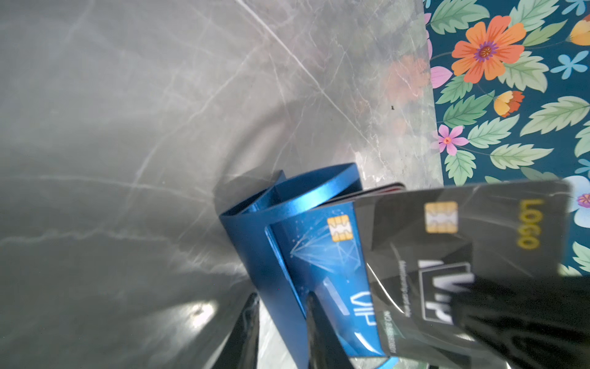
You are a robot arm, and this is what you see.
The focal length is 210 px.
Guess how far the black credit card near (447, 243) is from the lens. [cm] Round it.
7
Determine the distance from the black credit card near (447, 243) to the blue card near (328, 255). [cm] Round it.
4
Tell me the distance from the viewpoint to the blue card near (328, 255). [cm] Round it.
8
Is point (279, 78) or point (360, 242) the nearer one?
point (360, 242)
